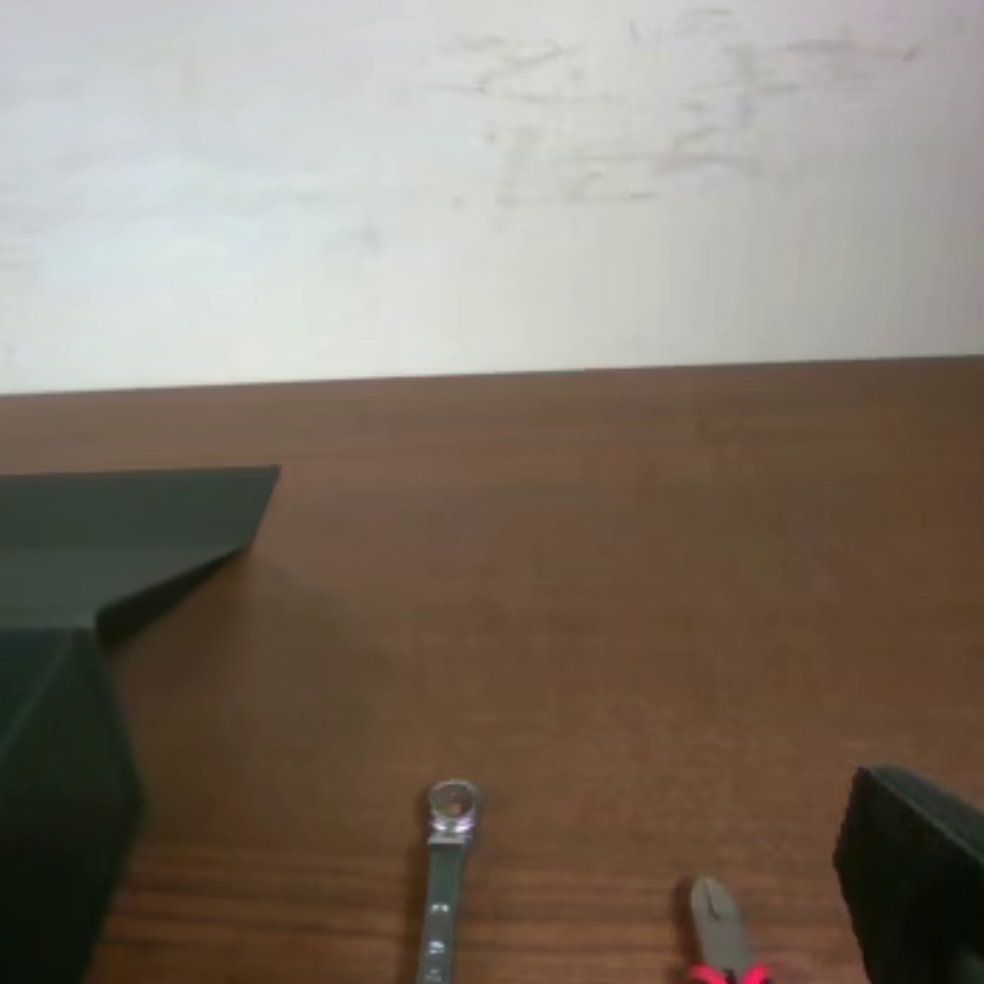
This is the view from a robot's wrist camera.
What is the distance that the fingertips are from the silver wrench at <442, 872> in meters? Roughly is fine.
Answer: 0.23
